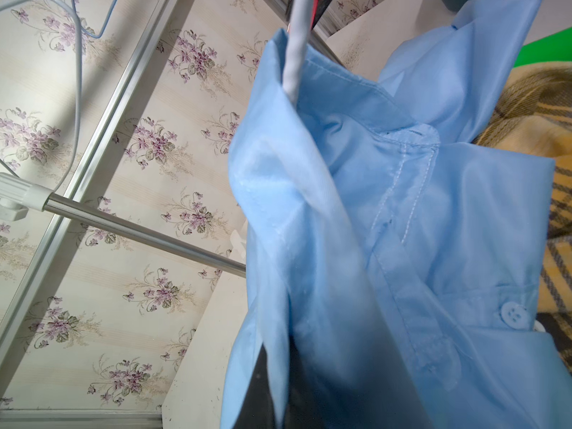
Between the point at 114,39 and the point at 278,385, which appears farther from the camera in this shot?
the point at 114,39

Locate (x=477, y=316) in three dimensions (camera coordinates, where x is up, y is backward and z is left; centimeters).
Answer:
(-5.5, -14.1, -10.9)

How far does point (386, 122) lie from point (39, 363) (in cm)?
81.1

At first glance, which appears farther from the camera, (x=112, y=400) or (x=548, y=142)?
(x=112, y=400)

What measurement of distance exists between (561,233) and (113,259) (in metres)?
0.726

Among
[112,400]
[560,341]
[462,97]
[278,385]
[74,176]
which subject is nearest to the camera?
[278,385]

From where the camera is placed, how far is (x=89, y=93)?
1.685 feet

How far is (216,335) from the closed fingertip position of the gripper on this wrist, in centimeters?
54.7

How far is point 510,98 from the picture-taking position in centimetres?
17.9

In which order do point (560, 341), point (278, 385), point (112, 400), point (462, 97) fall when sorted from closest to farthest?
point (278, 385) < point (560, 341) < point (462, 97) < point (112, 400)

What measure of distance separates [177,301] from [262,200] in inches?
26.69

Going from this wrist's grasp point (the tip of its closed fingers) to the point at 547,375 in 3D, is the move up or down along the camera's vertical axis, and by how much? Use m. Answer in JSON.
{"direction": "down", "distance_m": 0.024}

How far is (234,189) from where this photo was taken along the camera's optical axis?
0.093 meters

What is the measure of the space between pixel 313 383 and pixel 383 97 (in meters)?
0.164

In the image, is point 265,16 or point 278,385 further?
point 265,16

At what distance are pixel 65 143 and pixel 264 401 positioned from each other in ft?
2.219

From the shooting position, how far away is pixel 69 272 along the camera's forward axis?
1.755 ft

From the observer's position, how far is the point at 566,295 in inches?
5.15

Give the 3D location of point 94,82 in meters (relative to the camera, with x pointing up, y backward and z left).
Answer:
(0.272, -0.514, 0.423)

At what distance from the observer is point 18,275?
0.494m

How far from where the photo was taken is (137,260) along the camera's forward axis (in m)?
0.599

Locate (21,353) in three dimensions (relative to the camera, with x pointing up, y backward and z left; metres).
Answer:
(-0.283, -0.510, 0.575)

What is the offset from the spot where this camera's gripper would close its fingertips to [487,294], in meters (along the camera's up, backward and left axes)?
(0.007, -0.045, -0.117)

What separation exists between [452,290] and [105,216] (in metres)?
0.387

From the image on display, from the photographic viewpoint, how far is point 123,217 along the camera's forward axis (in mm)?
573

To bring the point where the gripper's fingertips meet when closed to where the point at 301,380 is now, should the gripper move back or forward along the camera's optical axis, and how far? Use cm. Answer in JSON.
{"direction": "back", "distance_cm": 2.5}

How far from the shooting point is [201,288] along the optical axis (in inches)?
26.92
